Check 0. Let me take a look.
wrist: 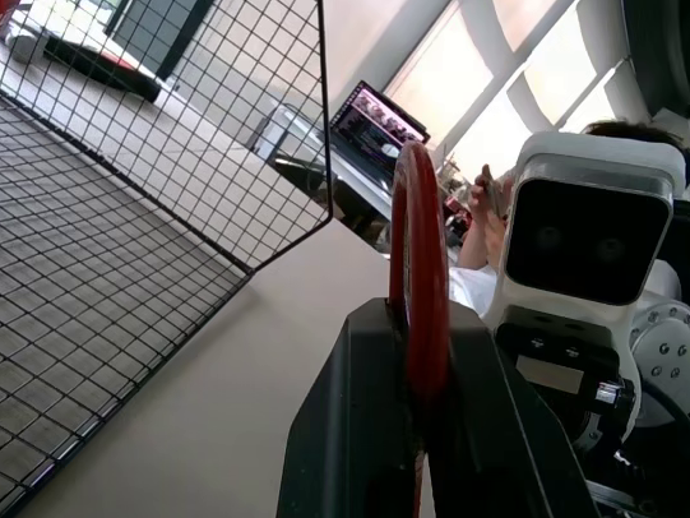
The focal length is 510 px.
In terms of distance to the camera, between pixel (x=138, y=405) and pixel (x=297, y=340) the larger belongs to pixel (x=297, y=340).
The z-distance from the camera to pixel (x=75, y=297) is 23.2 cm.
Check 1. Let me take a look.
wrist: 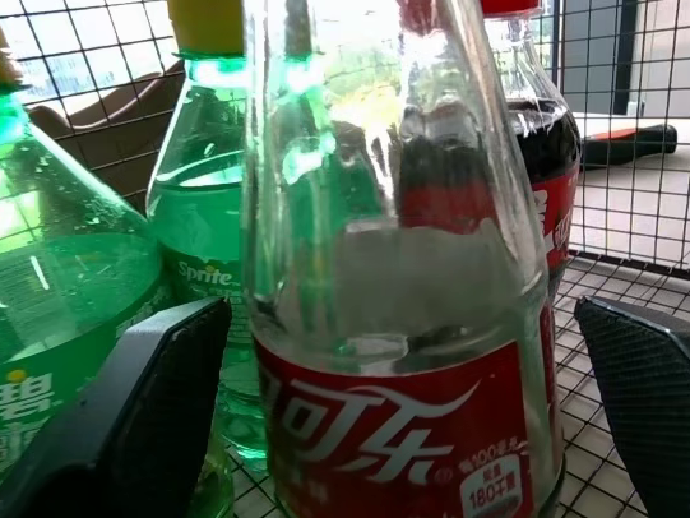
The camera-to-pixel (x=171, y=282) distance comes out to 13.2 cm.
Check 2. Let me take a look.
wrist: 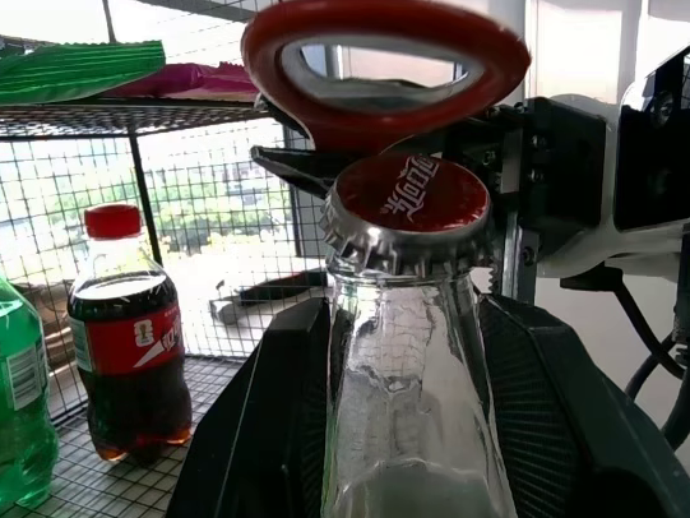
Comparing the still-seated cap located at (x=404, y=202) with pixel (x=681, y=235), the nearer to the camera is the still-seated cap located at (x=404, y=202).
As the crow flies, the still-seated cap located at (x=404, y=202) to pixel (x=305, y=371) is 3.4 cm.
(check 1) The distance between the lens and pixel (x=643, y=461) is 7.5 cm.
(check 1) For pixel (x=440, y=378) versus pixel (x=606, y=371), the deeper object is pixel (x=606, y=371).
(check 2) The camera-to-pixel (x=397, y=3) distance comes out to 6.2 cm.
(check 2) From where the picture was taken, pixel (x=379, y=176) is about 9.3 cm away.
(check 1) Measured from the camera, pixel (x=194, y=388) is 8.0 cm away.
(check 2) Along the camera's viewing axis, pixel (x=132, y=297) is 29.0 cm out.
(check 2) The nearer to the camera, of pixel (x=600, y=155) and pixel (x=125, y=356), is pixel (x=600, y=155).
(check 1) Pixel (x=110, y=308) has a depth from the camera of 11.3 cm.
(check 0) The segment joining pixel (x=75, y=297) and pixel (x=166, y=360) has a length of 5.0 cm.
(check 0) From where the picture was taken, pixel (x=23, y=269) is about 22.6 cm away.
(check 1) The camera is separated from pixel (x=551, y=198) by 15.4 cm.
